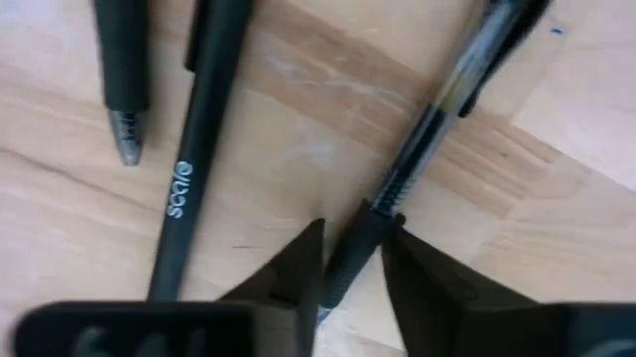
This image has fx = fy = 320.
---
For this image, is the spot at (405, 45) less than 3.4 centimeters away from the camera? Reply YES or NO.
NO
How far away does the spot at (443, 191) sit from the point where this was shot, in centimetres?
8.8 centimeters
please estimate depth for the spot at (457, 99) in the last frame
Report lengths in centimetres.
7.6 centimeters
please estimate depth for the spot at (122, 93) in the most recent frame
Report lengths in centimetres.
8.0 centimeters
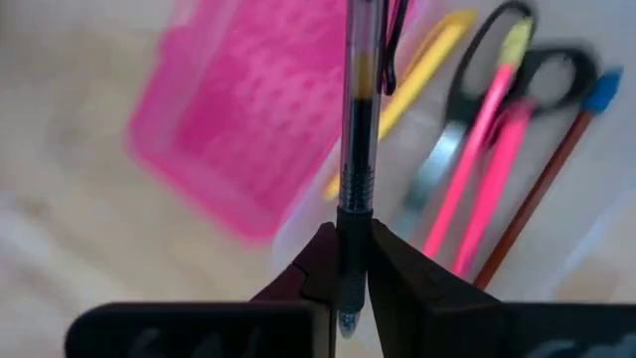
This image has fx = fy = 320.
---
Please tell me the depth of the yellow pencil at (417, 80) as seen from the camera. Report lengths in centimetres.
19.6 centimeters
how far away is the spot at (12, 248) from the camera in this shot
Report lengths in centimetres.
30.6 centimeters
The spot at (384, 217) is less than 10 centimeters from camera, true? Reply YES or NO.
NO
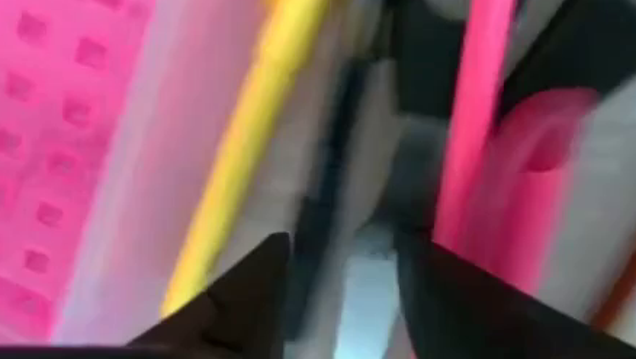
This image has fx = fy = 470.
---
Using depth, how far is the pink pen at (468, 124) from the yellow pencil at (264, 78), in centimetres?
3.8 centimeters
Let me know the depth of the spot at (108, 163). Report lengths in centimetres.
12.4 centimeters
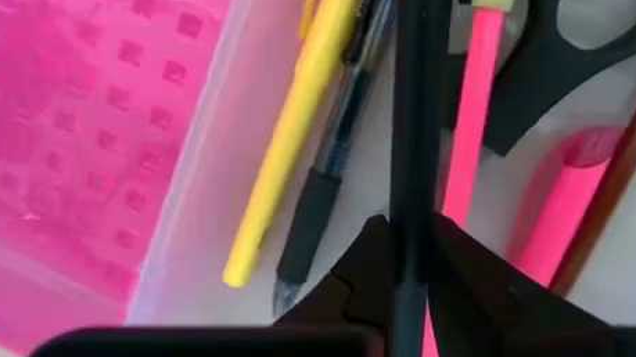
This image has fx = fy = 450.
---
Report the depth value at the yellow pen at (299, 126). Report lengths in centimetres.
13.5 centimeters
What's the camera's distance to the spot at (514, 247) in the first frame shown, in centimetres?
10.0 centimeters
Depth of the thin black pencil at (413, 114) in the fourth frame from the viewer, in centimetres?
9.5 centimeters
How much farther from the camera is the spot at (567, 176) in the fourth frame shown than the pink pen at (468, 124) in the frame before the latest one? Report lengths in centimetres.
3.1 centimeters
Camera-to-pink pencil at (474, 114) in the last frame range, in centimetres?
10.9 centimeters
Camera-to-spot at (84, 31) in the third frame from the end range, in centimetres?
27.7 centimeters
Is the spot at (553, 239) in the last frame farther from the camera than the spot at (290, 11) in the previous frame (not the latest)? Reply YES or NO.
YES
